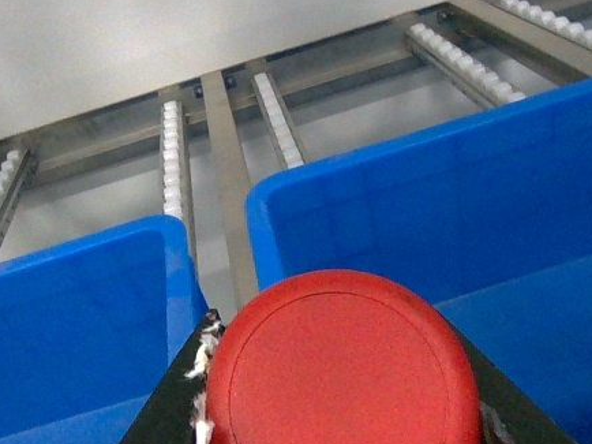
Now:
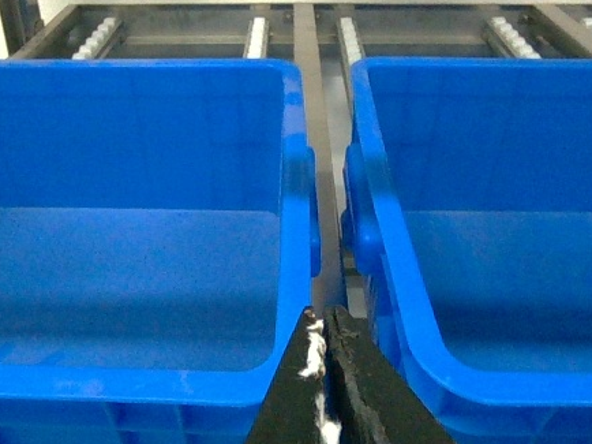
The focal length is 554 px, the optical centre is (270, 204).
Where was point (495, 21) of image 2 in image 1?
[415, 29]
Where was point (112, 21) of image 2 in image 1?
[16, 153]
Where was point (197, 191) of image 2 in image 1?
[121, 381]
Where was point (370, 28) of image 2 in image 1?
[288, 75]
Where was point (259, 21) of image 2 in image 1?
[170, 106]
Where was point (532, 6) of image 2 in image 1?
[447, 2]
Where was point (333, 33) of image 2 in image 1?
[251, 94]
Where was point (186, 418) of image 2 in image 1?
out of view
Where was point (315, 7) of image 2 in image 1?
[224, 73]
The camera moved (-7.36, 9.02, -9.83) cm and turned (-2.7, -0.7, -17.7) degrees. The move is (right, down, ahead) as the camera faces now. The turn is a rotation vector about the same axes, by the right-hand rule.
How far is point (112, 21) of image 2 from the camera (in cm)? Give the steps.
In image 1: (16, 153)
Lens distortion: small
Without the rotation = (16, 153) rotated by (2.7, 0.7, 17.7) degrees = (53, 53)
Disparity in x = 53 - 112 = -59 px
Pixels from centre = 53 - 270 = -217 px
Depth = (focal length × move right - pixels from centre × move ahead) / disparity = (554 × (-7.36) - (-217) × (-9.83)) / (-59) = (-4077.44 - 2133.11) / (-59) = -6210.55 / (-59) = 105.3 cm
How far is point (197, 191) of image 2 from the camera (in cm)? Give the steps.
In image 1: (121, 381)
Lens distortion: small
Without the rotation = (121, 381) rotated by (2.7, 0.7, 17.7) degrees = (88, 301)
Disparity in y = 301 - 191 = 110 px
Pixels from centre = 301 - 204 = 97 px
Depth = (focal length × move down - pixels from centre × move ahead) / disparity = (554 × 9.02 - 97 × (-9.83)) / 110 = (4997.08 - (-953.51)) / 110 = 5950.59 / 110 = 54.1 cm
